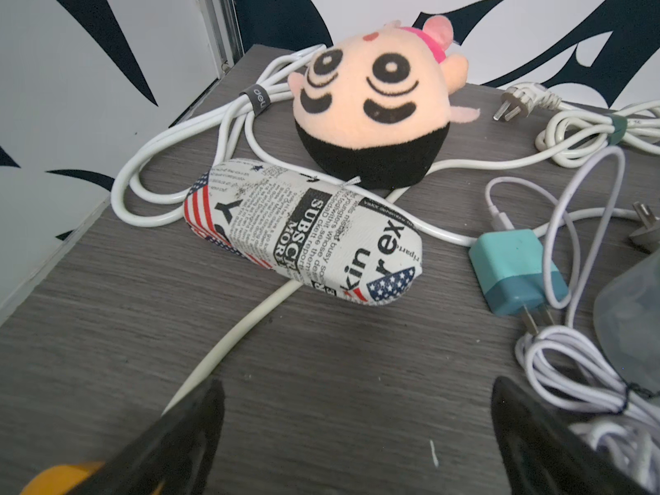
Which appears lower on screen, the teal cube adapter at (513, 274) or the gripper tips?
the gripper tips
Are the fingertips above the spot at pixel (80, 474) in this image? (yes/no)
yes
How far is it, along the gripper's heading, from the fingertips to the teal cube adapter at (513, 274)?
7.6 cm
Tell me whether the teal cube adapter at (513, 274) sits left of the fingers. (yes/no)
no
